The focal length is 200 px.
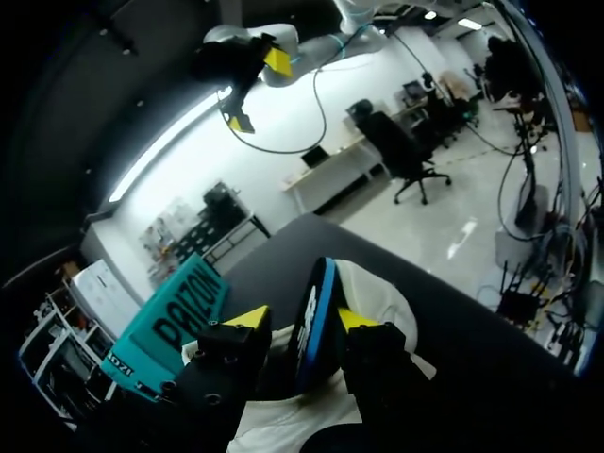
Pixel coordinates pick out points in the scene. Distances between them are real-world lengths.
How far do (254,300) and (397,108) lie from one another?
13.215ft

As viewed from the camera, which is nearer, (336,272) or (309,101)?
(336,272)

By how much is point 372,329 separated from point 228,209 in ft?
8.625

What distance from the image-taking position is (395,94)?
9.450ft

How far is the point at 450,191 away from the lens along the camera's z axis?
1.482 m

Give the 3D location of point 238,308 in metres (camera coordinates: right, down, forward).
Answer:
(-0.156, 0.185, 0.440)

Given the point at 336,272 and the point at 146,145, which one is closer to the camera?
the point at 336,272

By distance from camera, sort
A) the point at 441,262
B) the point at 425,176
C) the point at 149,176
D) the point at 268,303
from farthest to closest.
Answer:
the point at 149,176 > the point at 425,176 > the point at 441,262 > the point at 268,303

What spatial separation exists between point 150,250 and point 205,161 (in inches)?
71.82

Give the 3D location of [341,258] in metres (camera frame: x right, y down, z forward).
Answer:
(0.070, 0.049, 0.359)

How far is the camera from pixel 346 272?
0.371ft

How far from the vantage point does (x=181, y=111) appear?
2066 mm

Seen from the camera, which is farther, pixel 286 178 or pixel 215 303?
pixel 286 178

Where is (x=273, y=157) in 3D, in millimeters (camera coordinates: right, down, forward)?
(-443, -1118, 2828)

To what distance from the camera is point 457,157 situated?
72.48 inches

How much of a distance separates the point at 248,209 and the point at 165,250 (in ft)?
5.342

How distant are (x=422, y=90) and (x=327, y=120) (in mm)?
2384

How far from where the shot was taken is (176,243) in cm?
245.1

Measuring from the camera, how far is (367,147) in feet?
8.948

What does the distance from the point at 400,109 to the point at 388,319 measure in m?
4.136

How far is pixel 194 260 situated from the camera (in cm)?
52.9

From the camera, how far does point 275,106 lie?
2654 millimetres

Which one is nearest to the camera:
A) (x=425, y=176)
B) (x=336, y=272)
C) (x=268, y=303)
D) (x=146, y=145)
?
(x=336, y=272)
